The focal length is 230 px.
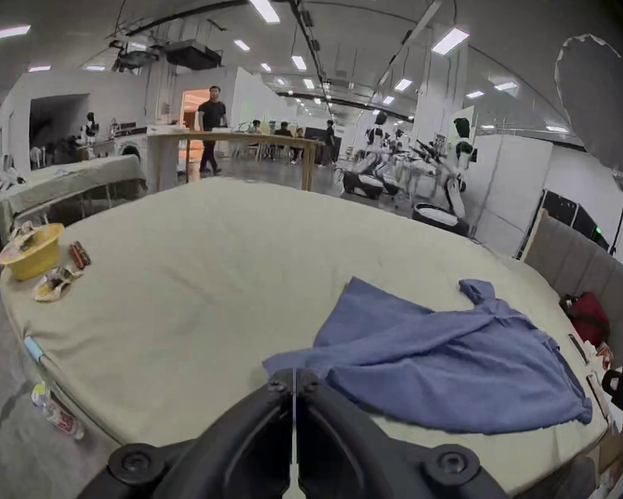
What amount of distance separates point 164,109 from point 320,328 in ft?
27.437

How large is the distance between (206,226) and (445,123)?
638.4 centimetres

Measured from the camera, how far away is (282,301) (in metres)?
0.336

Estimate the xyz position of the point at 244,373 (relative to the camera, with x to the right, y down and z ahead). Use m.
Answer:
(-0.072, 0.134, 0.212)

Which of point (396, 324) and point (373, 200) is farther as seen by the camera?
point (373, 200)

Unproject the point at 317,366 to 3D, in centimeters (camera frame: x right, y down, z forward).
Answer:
(0.7, 11.1, 19.6)

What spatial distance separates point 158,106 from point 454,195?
8.016 metres

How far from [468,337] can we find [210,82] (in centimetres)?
812.6

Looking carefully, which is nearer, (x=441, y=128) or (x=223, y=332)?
(x=223, y=332)

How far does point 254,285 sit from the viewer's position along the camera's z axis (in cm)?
35.6

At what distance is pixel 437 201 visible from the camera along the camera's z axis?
428.9 centimetres

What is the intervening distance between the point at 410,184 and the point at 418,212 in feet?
6.359

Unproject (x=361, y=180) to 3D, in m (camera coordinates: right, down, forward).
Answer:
(0.844, -1.180, 3.679)

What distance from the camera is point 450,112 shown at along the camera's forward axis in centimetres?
444.6

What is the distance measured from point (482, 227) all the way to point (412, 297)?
345.7 cm

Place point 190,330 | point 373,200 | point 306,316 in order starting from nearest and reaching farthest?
point 190,330 → point 306,316 → point 373,200

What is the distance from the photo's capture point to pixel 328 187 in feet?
13.993

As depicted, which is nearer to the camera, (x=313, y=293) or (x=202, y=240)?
(x=313, y=293)

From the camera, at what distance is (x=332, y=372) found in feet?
0.621

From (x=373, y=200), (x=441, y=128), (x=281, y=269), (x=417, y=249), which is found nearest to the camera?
(x=281, y=269)

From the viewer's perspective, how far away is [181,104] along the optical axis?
18.695 feet

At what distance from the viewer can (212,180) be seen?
1109 millimetres

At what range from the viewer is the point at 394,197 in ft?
14.639
